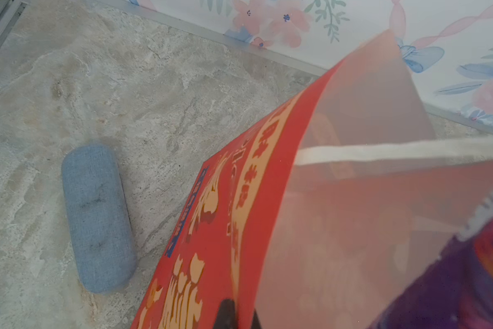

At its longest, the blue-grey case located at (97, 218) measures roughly 0.159 metres.
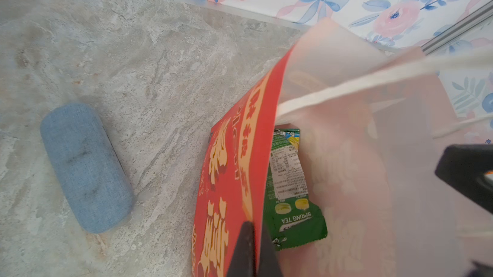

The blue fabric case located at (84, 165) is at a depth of 0.244 metres.
